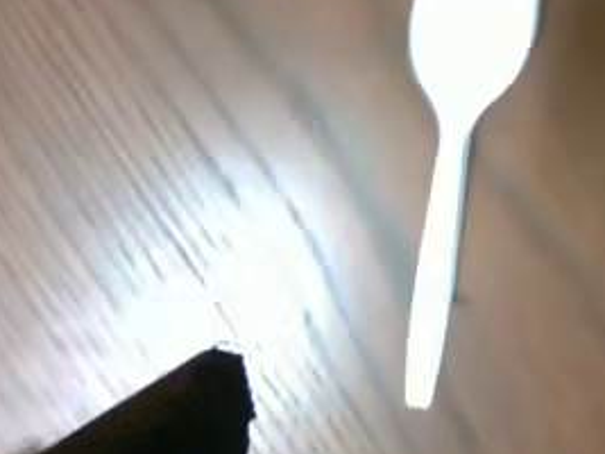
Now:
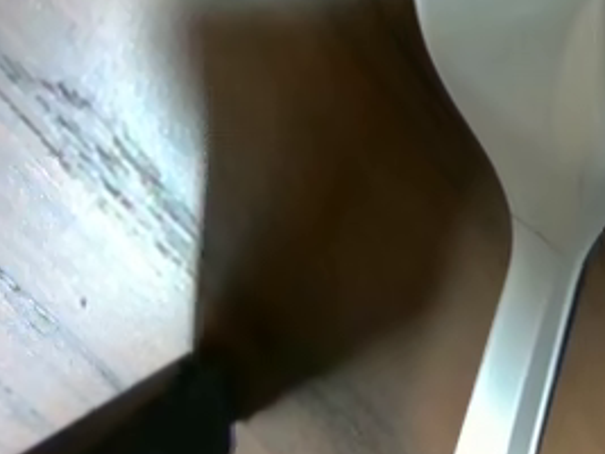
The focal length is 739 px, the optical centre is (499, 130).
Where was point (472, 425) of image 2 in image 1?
[431, 226]
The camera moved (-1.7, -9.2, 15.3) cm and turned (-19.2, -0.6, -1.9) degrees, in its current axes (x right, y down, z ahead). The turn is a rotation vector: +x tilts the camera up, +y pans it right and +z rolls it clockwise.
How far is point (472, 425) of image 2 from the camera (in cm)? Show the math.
Same point in image 1: (431, 226)
Lens distortion: small
Without the rotation = (431, 226) rotated by (19.2, 0.6, 1.9) degrees = (439, -27)
Disparity in y = -27 - 425 = -452 px
Pixels from centre = -27 - 130 = -157 px
Depth = (focal length * move down - pixels from centre * move ahead) / disparity = (739 * (-9.2) - (-157) * 15.3) / (-452) = (-6798.8 - (-2402.1)) / (-452) = -4396.7 / (-452) = 9.7 cm
